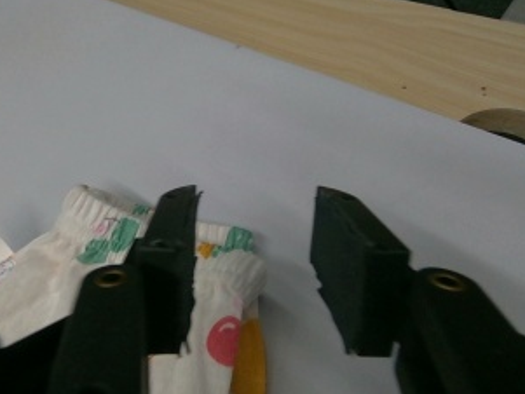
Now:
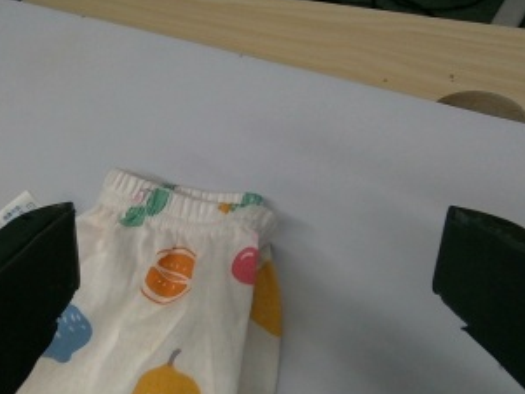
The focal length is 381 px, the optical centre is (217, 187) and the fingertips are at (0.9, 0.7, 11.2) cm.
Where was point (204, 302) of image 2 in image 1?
[171, 384]
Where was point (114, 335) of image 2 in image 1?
out of view
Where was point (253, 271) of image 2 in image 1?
[234, 346]
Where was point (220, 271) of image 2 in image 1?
[193, 343]
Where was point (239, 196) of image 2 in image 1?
[224, 231]
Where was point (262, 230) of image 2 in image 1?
[247, 289]
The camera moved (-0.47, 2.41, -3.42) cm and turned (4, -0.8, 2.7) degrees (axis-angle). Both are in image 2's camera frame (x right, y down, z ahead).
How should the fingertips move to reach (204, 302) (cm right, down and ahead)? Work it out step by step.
Match in image 1: (171, 384)
Lens distortion: small
Without the rotation = (171, 384) rotated by (-4, 0.8, -2.7) degrees = (185, 421)
Parallax in y = 421 − 302 = 119 px
Pixels from centre = 421 − 187 = 234 px
Depth = (focal length × move down − pixels from centre × move ahead) ÷ parallax = (381 × 2.41 − 234 × (-3.42)) ÷ 119 = (918.21 − (-800.28)) ÷ 119 = 1718.49 ÷ 119 = 14.4 cm
Right of the camera = (x − centre x) × depth ÷ focal length = (204 − 217) × 14.4 ÷ 381 = -0.5 cm
Down from the camera = (y − centre y) × depth ÷ focal length = (302 − 187) × 14.4 ÷ 381 = 4.3 cm
From the fingertips = (right, down, depth) − fingertips = (-0.5, 4.3, 14.4) − (0.9, 0.7, 11.2) = (-1.4, 3.6, 3.2) cm
Is that point where the fingertips would close? no
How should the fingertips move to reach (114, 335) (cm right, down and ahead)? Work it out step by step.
Match in image 1: out of view, so can't triangulate
Estimated depth ≈ 16.4 cm
Right of the camera = (x − centre x) × depth ÷ focal length = (114 − 217) × 16.4 ÷ 381 = -4.4 cm
Down from the camera = (y − centre y) × depth ÷ focal length = (335 − 187) × 16.4 ÷ 381 = 6.4 cm
From the fingertips = (right, down, depth) − fingertips = (-4.4, 6.4, 16.4) − (0.9, 0.7, 11.2) = (-5.3, 5.7, 5.2) cm
Is that point where the fingertips would close? no
